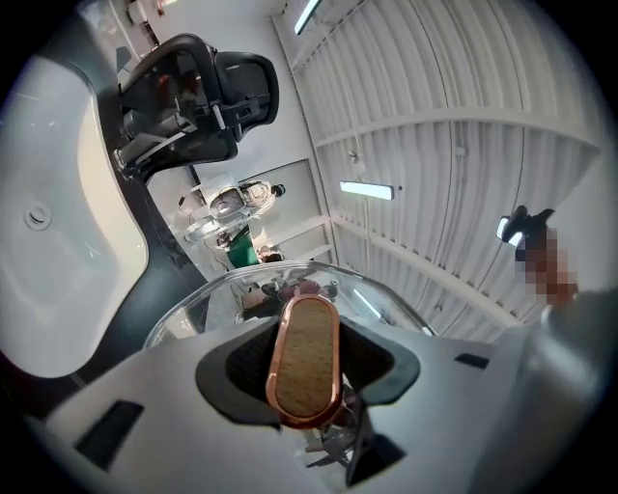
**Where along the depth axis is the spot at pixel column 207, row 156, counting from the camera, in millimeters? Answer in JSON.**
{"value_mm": 482}

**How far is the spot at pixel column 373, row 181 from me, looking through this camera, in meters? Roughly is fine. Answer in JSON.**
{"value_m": 2.24}

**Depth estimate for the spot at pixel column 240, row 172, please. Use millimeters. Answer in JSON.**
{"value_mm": 2702}

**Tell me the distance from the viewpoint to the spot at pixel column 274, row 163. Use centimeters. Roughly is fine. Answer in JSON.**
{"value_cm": 294}

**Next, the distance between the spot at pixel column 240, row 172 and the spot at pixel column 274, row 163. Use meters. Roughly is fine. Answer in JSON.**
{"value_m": 0.76}

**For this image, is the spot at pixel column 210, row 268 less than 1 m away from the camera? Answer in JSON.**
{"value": false}

